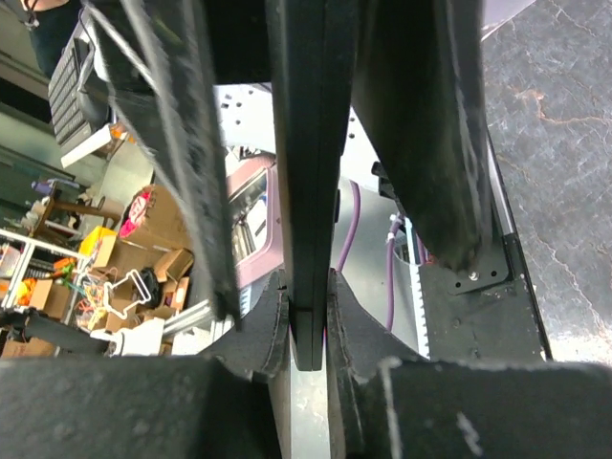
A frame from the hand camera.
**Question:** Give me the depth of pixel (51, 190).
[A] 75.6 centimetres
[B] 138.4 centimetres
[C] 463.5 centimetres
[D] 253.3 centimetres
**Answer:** C

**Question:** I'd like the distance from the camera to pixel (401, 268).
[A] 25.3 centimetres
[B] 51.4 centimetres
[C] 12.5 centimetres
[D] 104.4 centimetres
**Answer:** B

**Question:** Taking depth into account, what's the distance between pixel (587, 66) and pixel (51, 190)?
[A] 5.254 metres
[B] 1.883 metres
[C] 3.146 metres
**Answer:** A

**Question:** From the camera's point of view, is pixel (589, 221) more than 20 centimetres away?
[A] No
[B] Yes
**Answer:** B

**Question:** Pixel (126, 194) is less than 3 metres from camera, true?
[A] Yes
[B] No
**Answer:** B

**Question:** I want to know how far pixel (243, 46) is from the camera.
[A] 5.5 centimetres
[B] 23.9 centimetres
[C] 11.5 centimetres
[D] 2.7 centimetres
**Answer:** C

